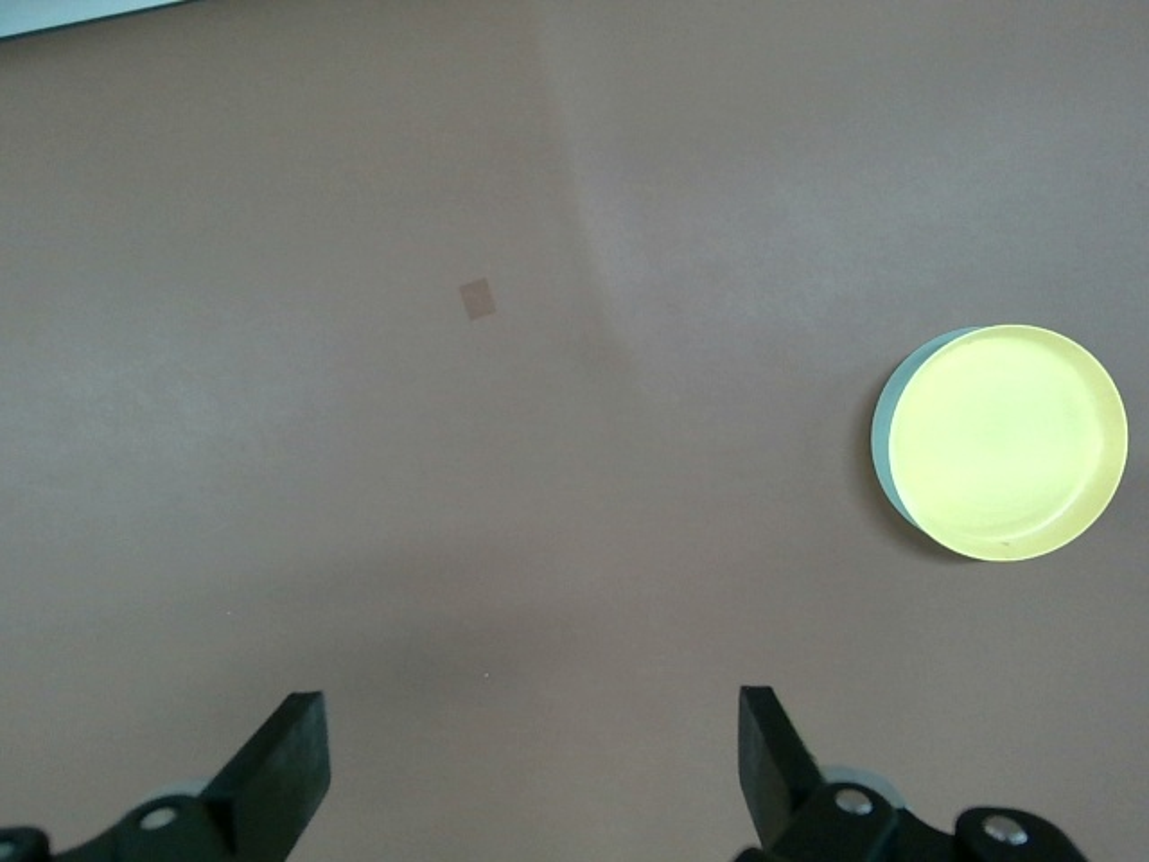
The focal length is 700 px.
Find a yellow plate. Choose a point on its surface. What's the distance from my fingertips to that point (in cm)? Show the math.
Where the fingertips would meet: pixel (536, 701), depth: about 16.4 cm
Yellow plate: pixel (1008, 426), depth: about 56.4 cm
Ahead = object depth - fingertip depth = 56.4 - 16.4 = 40.0 cm
Right of the fingertips: about 36.0 cm
Down from the fingertips: about -7.2 cm
Total distance = sqrt(ahead^2 + right^2 + down^2) = sqrt(40.0^2 + 36.0^2 + (-7.2)^2) = 54.3 cm
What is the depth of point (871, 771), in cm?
59.3
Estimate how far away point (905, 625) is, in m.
0.584
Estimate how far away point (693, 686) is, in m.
0.591
